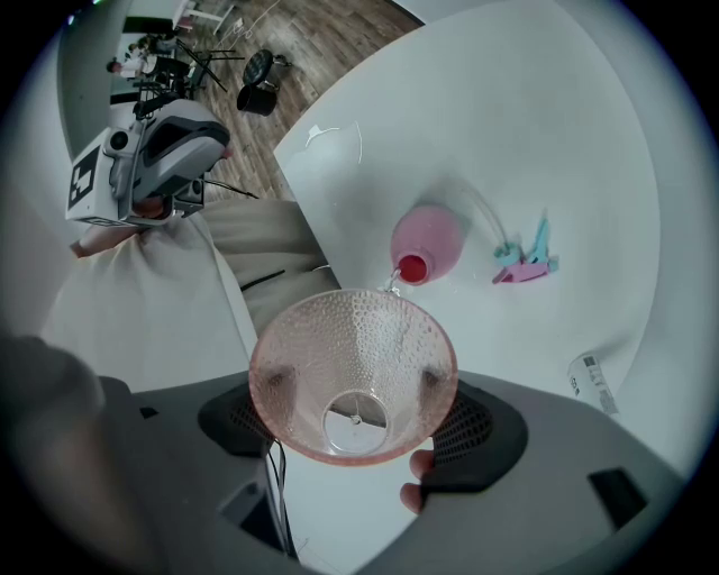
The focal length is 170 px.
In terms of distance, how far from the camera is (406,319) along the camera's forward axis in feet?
0.261

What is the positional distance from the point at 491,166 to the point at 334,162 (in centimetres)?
23.1

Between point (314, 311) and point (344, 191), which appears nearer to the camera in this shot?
point (314, 311)

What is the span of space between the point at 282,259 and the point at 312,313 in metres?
0.240

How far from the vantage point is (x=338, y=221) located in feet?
0.959

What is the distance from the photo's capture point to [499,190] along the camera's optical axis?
159 millimetres

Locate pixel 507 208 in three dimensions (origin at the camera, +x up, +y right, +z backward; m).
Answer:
(0.098, 0.193, -0.163)

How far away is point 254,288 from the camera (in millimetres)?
244

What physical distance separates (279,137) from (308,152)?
4.535ft

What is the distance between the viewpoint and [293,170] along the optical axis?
11.19 inches

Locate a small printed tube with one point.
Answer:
(590, 382)

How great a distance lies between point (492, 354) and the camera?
25.0 cm

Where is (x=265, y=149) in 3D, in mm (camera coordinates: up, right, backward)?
(1206, -792, -1171)

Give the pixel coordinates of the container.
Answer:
(427, 238)

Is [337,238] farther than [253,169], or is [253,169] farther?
[253,169]

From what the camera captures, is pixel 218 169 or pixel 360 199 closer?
pixel 360 199

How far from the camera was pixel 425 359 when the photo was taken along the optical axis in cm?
7.1

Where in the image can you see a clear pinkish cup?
(353,377)

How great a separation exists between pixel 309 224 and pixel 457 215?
26.2cm

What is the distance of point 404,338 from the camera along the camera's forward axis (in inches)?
3.22
